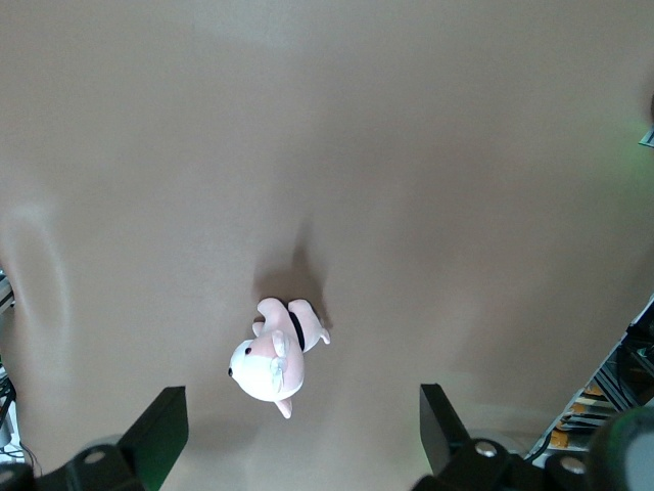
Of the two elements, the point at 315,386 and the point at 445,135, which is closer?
the point at 445,135

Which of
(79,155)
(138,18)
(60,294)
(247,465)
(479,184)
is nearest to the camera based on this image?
(138,18)

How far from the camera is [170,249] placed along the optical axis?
63.7cm

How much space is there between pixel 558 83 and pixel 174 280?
66.3 cm

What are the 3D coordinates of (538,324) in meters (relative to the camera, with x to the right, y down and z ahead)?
(0.413, 0.154, 0.779)

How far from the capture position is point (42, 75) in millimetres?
501

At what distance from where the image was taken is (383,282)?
2.299 feet

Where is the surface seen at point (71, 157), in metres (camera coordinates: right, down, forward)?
(-0.366, -0.127, 0.554)

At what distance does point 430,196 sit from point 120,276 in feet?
1.728

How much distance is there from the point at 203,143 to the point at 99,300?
1.127 feet

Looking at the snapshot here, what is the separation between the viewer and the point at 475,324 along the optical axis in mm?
767

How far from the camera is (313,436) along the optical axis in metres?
0.899

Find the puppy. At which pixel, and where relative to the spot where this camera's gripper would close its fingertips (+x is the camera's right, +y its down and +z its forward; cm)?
(273, 361), offset (-7.1, 10.7, 41.2)

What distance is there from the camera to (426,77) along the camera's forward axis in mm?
537

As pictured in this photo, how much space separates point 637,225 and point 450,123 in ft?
1.321

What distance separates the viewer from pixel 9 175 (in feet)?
1.840

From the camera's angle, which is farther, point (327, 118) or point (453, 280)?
point (453, 280)

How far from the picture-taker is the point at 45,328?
0.698m
